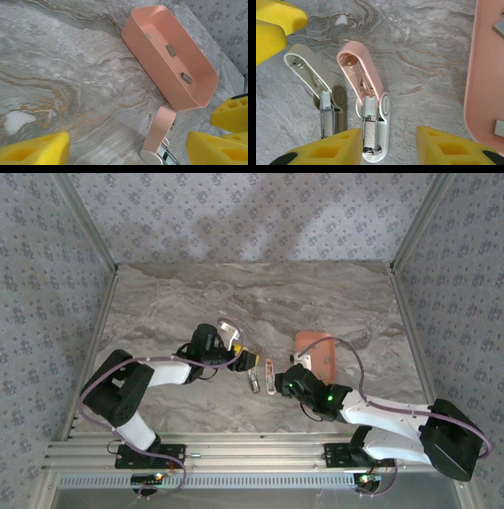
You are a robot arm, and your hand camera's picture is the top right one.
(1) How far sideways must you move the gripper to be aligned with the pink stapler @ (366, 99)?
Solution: Left: 21 mm
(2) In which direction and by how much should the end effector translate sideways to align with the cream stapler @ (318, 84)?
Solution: Left: 77 mm
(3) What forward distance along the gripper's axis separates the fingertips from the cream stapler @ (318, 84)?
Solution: About 84 mm
